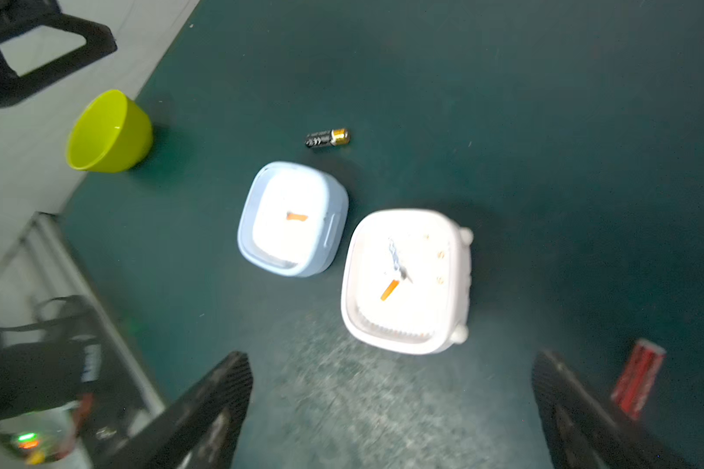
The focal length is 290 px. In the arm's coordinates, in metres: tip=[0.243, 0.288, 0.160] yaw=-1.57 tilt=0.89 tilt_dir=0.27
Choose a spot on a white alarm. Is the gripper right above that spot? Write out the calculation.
White alarm: pixel (405, 288)
Going straight down, the gripper lands at: (436, 350)
Error right in the image ~ -0.021 m
Error up in the image ~ 0.037 m
Image right, in the arm's axes = (cos(yaw), sin(yaw)) = (cos(-1.57), sin(-1.57)) = (0.001, -1.000)
Image up, in the arm's axes = (-sin(yaw), cos(yaw)) = (1.000, 0.001)
Move = error right * image right + error up * image up = -0.021 * (0.001, -1.000) + 0.037 * (1.000, 0.001) = (0.037, 0.021) m
New position = tip + move = (0.243, 0.288) + (0.037, 0.021) = (0.280, 0.309) m
Length of the move = sqrt(0.037**2 + 0.021**2) = 0.043 m
Lined up (within 0.02 m)? 0.043 >= 0.02, so no
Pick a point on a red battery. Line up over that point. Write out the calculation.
Red battery: pixel (634, 384)
Going straight down, the gripper lands at: (436, 350)
Error right in the image ~ 0.115 m
Error up in the image ~ -0.017 m
Image right, in the arm's axes = (cos(yaw), sin(yaw)) = (cos(-1.57), sin(-1.57)) = (0.001, -1.000)
Image up, in the arm's axes = (-sin(yaw), cos(yaw)) = (1.000, 0.001)
Move = error right * image right + error up * image up = 0.115 * (0.001, -1.000) + (-0.017) * (1.000, 0.001) = (-0.017, -0.115) m
New position = tip + move = (0.243, 0.288) + (-0.017, -0.115) = (0.226, 0.173) m
Length of the move = sqrt((-0.017)**2 + (-0.115)**2) = 0.116 m
Lined up before the move (within 0.02 m)? 0.116 >= 0.02, so no
